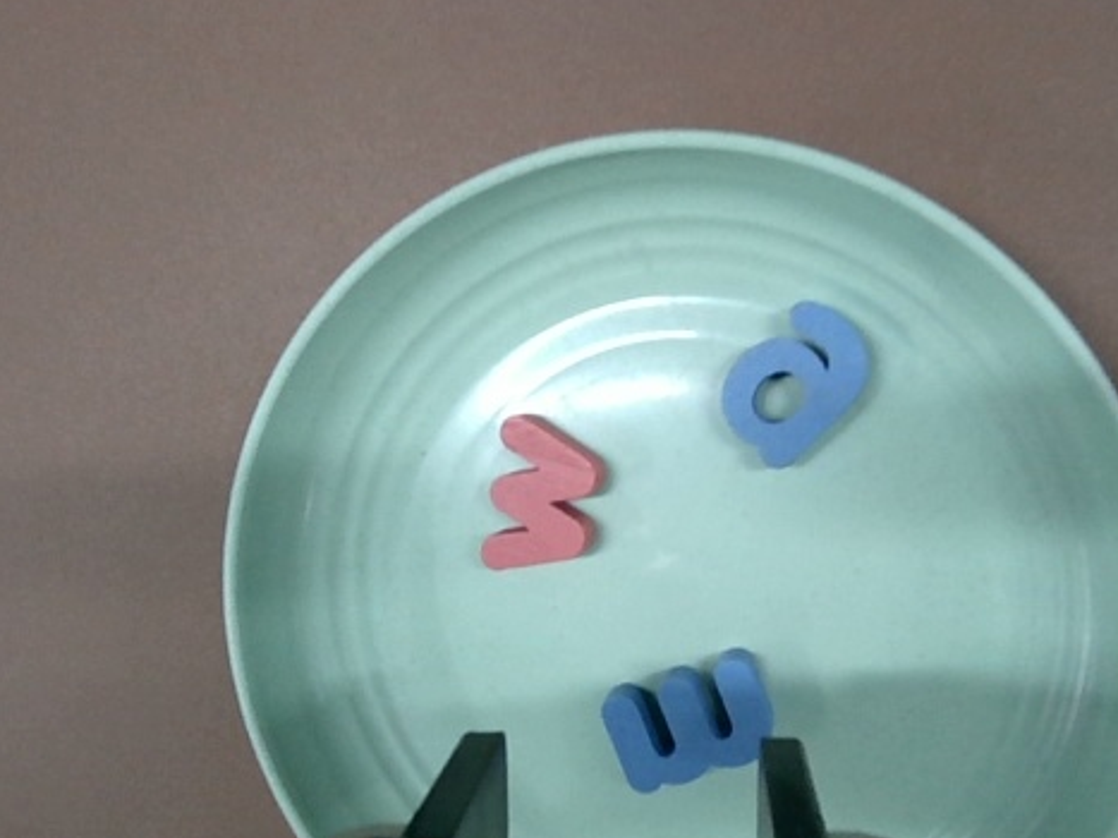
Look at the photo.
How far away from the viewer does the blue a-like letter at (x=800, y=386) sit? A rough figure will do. About 20 cm
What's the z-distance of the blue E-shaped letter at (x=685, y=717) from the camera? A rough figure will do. About 21 cm
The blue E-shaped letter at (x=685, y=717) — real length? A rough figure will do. About 4 cm
